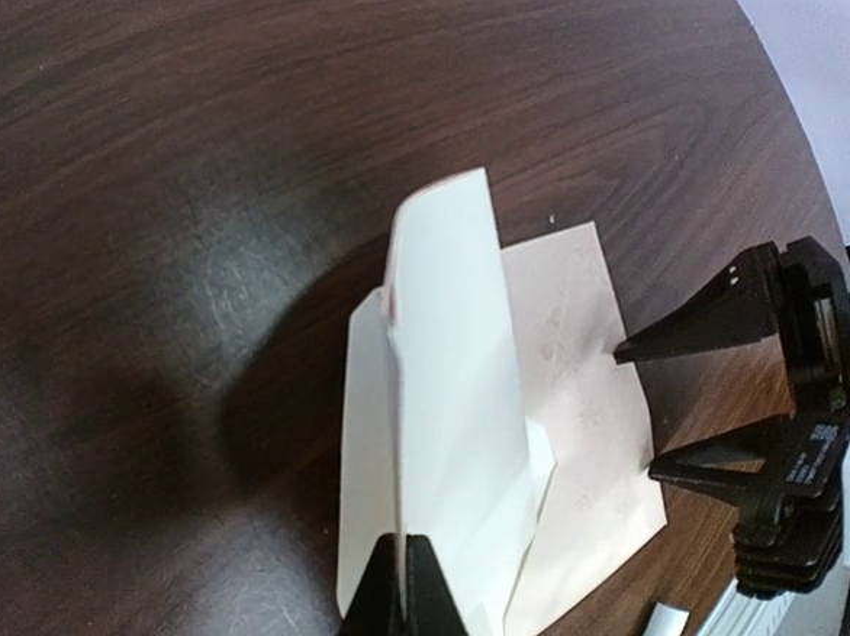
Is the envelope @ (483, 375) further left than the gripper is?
No
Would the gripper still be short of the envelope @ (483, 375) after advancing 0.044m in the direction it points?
Yes
